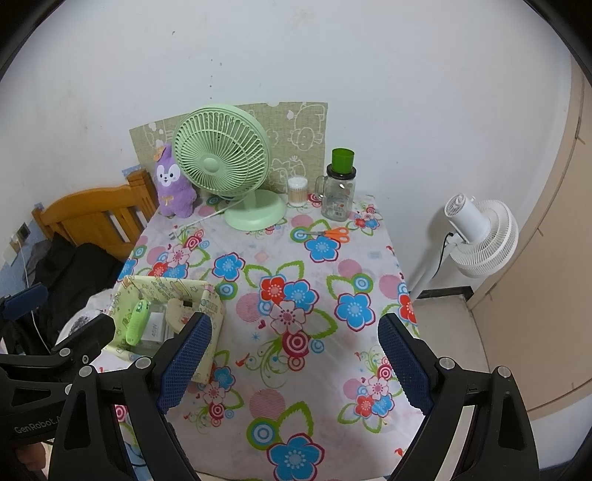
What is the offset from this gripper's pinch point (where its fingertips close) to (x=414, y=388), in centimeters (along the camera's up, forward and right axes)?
(-1.8, -5.8, 4.8)

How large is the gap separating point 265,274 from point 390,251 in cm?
30.2

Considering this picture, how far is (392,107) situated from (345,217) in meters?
0.341

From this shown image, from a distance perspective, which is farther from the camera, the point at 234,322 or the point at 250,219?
the point at 250,219

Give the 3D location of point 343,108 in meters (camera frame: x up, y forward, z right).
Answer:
(0.379, 0.500, 0.128)

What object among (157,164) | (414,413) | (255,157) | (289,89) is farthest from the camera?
(157,164)

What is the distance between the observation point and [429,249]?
2.906 feet

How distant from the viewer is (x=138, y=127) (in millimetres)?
492

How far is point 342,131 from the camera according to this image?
1.807 ft

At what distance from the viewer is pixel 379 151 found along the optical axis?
1.930 feet

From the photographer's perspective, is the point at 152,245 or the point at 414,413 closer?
the point at 414,413

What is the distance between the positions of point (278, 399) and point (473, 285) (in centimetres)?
140.2

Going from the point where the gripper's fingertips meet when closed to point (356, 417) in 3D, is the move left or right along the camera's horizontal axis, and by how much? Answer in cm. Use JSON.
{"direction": "right", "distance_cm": 9.9}

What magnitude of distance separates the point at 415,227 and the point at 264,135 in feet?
2.252

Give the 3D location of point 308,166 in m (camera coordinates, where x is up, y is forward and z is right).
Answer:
(0.254, 0.635, 0.043)

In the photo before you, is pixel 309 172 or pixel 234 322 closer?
pixel 234 322

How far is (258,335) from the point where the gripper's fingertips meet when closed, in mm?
292

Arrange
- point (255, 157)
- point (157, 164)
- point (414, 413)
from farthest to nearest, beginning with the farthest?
point (157, 164)
point (255, 157)
point (414, 413)

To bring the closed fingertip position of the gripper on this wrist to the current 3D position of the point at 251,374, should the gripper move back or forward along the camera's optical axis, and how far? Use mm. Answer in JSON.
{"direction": "forward", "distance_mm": 210}

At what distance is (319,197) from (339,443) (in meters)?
0.621

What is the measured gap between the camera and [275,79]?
44.3cm

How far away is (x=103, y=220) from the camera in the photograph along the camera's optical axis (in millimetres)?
705

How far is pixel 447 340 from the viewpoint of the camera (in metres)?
1.038

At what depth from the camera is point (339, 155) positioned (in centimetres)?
46.9

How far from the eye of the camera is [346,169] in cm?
49.1

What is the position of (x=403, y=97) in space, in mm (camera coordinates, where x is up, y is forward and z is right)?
(419, 456, 296)

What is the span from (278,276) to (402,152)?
0.512 metres
